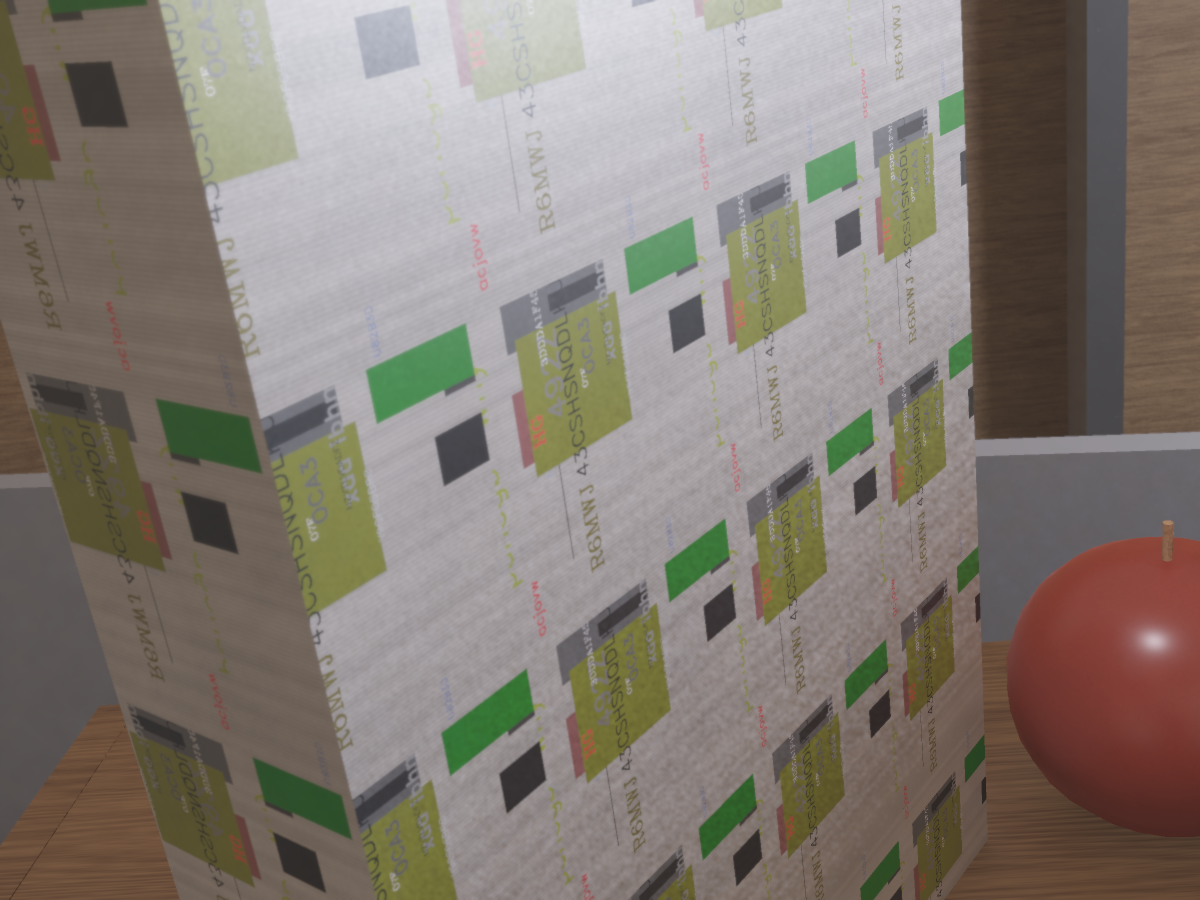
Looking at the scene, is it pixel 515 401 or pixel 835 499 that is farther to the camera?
pixel 835 499

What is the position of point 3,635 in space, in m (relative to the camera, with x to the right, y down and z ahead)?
(-0.365, 0.113, 0.865)

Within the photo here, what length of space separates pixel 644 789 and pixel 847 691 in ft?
0.235

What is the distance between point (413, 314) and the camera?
0.599ft

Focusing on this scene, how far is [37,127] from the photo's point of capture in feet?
0.561

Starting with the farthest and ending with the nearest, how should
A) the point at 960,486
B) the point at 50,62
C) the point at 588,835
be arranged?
the point at 960,486 > the point at 588,835 > the point at 50,62

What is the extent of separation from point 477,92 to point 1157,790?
0.249 metres

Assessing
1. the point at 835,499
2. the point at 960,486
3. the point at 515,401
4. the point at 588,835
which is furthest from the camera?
the point at 960,486

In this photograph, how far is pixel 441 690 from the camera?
0.197m

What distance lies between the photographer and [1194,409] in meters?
2.686

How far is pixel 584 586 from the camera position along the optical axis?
0.220 m

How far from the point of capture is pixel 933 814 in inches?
13.50

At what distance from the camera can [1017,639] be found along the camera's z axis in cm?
37.0

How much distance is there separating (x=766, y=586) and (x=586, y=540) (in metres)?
0.057

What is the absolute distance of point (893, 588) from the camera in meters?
0.307

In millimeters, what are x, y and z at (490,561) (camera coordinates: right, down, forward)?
(-16, 16, 201)

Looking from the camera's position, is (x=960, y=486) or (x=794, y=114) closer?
(x=794, y=114)

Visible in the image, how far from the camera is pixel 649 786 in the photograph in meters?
0.242

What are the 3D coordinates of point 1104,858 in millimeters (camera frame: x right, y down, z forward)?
(130, 105, 363)

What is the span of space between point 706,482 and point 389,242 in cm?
8.5

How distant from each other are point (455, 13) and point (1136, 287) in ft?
8.633

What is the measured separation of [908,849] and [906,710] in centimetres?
3.7
